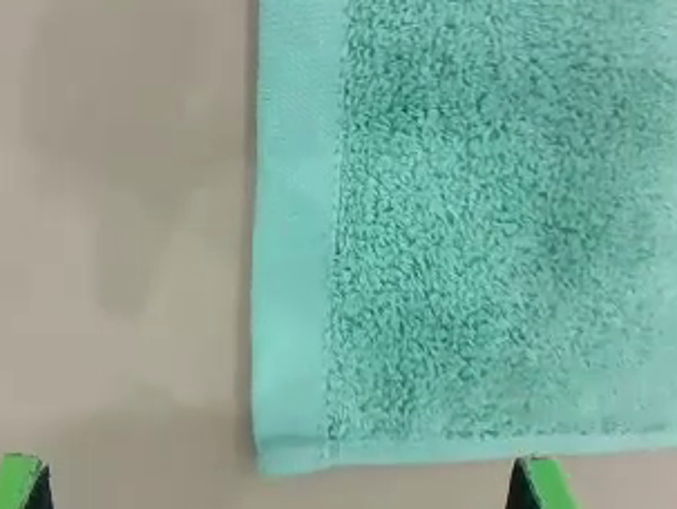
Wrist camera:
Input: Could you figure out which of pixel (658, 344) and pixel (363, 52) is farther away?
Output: pixel (658, 344)
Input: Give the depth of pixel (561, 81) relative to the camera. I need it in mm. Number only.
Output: 170
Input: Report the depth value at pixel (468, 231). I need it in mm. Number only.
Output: 178
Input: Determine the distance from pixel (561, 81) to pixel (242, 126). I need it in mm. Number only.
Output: 70
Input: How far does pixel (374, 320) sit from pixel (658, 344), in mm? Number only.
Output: 77
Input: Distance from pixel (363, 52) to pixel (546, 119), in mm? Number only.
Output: 44
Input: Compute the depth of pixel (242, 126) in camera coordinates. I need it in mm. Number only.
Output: 163
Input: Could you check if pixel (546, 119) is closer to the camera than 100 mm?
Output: no
